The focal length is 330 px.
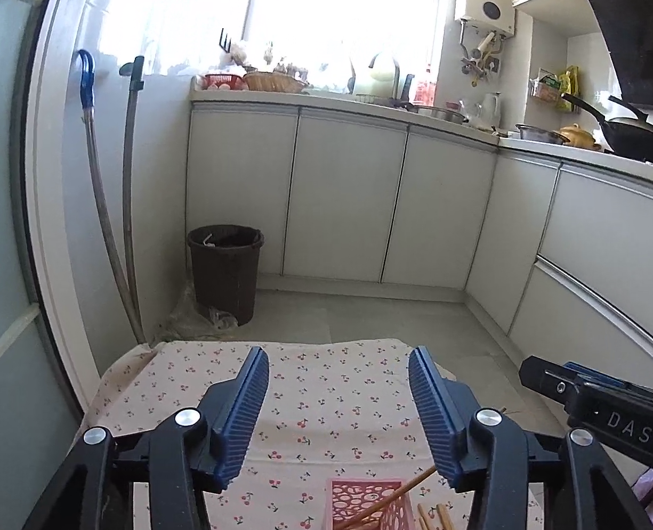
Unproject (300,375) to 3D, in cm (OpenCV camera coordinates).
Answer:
(-4.4, 18.5, 53.2)

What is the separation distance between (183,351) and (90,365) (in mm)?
185

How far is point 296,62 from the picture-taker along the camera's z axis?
153.7 centimetres

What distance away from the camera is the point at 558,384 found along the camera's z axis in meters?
0.130

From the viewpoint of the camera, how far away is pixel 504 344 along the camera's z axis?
3.643 ft

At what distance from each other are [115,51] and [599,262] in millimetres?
1277

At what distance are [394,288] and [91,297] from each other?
3.767 feet

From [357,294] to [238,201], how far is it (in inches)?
24.60

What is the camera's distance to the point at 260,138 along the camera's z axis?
111.3cm

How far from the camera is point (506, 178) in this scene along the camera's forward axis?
1129 millimetres

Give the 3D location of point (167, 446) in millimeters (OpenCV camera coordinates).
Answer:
(-41, 45, 67)

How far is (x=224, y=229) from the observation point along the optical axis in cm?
115.9

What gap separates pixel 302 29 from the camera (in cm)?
149.6

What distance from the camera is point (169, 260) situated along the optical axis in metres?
1.055

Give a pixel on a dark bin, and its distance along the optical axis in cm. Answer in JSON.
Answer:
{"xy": [227, 272], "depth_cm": 99.6}

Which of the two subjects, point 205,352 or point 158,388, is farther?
point 205,352

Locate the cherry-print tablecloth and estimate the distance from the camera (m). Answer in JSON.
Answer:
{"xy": [330, 395], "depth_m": 0.497}

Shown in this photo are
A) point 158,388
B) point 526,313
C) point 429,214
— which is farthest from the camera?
point 429,214

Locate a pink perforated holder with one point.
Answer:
(371, 523)

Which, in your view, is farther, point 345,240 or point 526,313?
point 345,240
